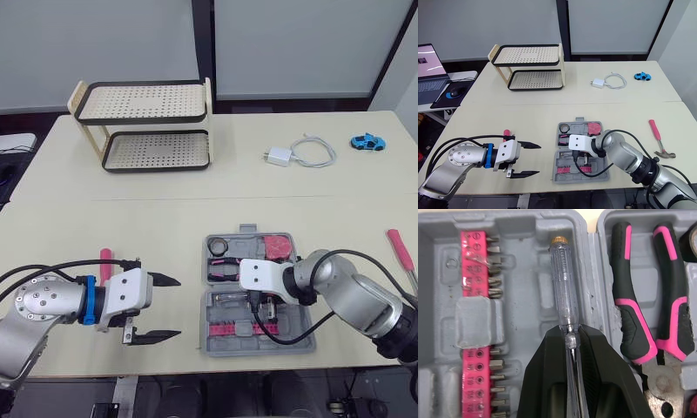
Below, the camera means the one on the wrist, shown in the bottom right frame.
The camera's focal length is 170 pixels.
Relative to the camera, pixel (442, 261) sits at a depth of 12.2 centimeters.
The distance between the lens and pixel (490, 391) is 10.3 centimeters.
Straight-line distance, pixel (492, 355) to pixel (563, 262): 7.5 centimeters.
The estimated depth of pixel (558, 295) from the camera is 10.7 centimeters.
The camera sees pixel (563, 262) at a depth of 10.9 centimeters.
